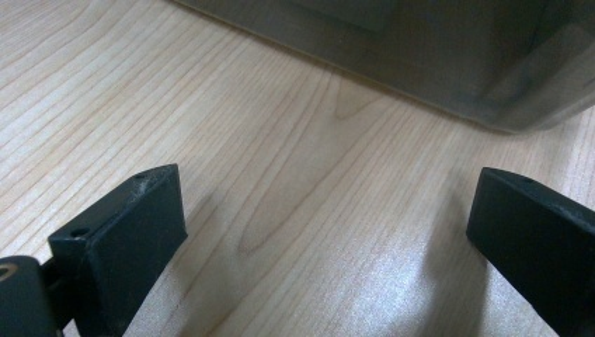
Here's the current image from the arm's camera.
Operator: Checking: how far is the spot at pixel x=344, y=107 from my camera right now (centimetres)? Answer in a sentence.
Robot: In this image, the depth of the spot at pixel x=344, y=107 is roughly 11.9 cm.
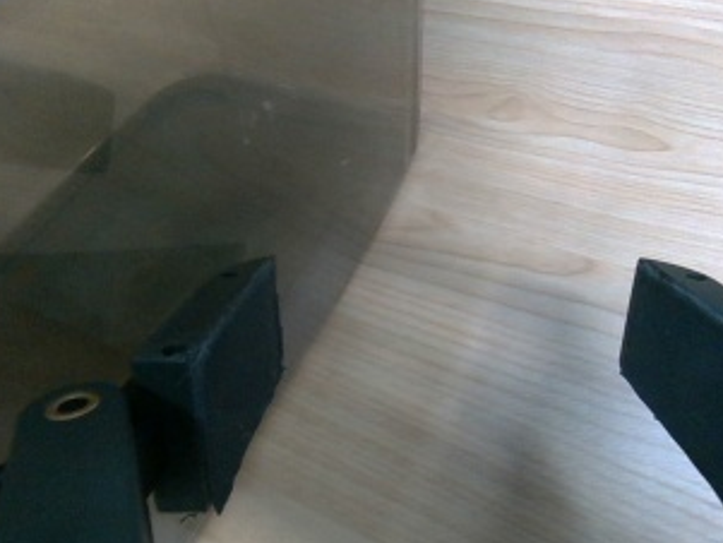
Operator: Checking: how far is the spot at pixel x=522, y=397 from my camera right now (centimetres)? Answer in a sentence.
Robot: In this image, the depth of the spot at pixel x=522, y=397 is roughly 13.7 cm.
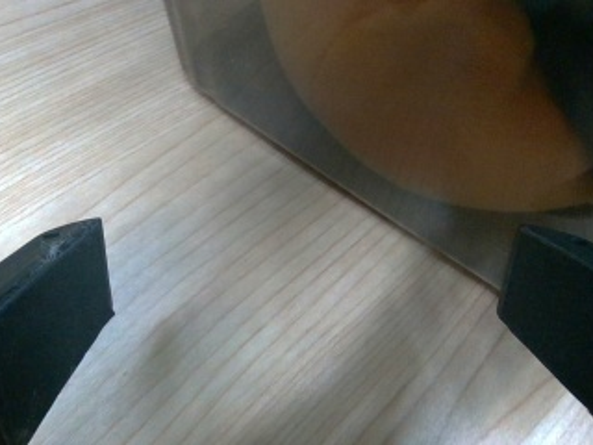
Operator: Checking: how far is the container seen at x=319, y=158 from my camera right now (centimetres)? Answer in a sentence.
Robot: In this image, the depth of the container seen at x=319, y=158 is roughly 12.6 cm.
